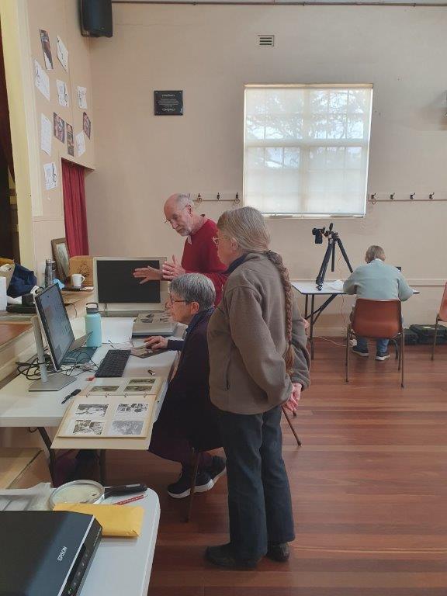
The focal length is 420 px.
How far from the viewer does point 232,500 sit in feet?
5.33

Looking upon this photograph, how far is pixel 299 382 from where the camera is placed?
5.75ft

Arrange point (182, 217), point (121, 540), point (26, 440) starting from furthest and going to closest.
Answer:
point (182, 217) > point (26, 440) > point (121, 540)

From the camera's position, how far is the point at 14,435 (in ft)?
6.77

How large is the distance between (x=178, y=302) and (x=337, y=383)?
86.8 inches

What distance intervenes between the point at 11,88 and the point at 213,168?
2259 millimetres

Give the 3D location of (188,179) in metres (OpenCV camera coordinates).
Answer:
(-0.40, -1.33, 4.71)

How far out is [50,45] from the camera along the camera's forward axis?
3324 millimetres

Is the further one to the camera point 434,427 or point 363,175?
point 363,175

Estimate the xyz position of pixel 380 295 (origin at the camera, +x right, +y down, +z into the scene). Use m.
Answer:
(1.38, -0.02, 3.70)

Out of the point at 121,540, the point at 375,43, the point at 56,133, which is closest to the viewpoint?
the point at 121,540

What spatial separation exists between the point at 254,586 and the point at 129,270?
71.3 inches

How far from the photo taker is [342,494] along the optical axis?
7.23 ft

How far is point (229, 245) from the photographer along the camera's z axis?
1569mm

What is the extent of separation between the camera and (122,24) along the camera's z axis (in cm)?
438

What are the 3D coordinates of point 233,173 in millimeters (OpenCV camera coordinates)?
(109, -1397, 4715)

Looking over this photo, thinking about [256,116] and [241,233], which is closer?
[241,233]

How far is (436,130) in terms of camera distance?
4.65m

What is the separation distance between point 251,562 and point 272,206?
12.4 feet

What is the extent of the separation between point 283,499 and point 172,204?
1.74 meters

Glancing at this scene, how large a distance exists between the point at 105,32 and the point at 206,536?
4.51 metres

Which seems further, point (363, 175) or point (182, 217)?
point (363, 175)

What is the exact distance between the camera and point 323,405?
3.26 meters
